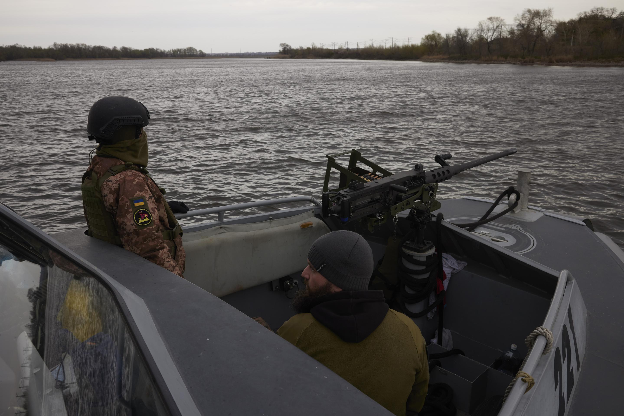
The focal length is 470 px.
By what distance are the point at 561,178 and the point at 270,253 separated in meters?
13.0

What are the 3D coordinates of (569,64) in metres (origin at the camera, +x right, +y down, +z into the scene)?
(40.68, -22.61, 74.50)

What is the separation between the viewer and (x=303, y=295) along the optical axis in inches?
76.4

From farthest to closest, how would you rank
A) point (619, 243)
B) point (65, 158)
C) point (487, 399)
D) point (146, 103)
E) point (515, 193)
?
point (146, 103) → point (65, 158) → point (619, 243) → point (515, 193) → point (487, 399)

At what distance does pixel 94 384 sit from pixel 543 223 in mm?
6011

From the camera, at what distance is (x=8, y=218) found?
1.48 metres

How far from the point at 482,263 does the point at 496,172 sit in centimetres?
1231

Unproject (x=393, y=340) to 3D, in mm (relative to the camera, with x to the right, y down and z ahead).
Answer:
(310, 501, 1788)

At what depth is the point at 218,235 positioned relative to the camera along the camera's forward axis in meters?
3.69

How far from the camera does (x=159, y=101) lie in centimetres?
3291

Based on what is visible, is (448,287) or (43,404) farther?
(448,287)

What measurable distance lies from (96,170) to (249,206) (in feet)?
4.49

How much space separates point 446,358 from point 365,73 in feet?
231

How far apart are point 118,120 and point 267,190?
9766 mm

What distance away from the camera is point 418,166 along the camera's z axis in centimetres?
405

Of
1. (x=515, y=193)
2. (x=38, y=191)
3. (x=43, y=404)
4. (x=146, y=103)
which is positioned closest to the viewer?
(x=43, y=404)

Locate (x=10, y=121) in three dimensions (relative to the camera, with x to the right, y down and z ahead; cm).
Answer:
(-1467, -421, 2294)

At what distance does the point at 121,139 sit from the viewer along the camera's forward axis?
9.34 feet

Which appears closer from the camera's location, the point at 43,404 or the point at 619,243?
the point at 43,404

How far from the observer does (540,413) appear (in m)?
2.03

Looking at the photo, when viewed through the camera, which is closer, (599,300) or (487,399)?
(487,399)

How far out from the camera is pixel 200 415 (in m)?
1.10

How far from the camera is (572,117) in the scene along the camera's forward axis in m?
25.1
